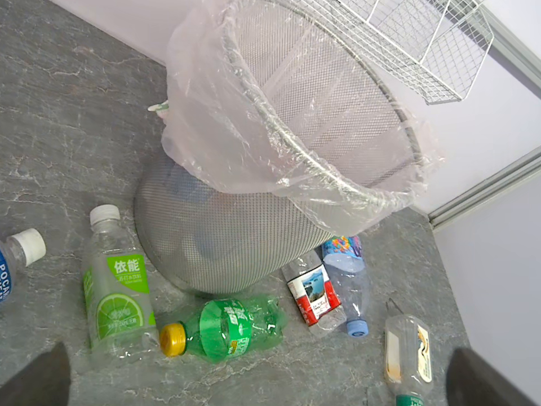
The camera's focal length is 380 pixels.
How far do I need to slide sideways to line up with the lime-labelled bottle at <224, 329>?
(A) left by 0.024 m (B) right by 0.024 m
A
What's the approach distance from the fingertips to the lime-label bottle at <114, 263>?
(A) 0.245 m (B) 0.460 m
A
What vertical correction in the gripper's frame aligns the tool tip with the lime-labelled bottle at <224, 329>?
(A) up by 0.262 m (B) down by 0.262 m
B
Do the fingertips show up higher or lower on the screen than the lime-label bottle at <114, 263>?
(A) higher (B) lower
B
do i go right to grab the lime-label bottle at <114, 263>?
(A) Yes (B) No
B
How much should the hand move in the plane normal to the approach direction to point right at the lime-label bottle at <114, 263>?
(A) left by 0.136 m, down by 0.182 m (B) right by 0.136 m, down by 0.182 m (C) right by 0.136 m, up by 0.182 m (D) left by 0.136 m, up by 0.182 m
A
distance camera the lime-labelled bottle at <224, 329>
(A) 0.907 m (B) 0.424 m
B
